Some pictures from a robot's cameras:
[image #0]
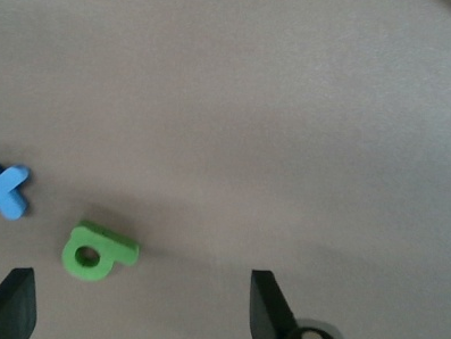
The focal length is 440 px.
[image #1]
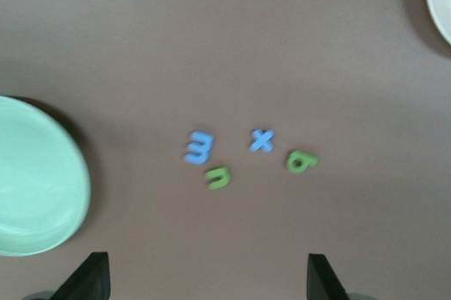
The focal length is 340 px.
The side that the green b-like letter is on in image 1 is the right.
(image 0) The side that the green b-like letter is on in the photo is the left.
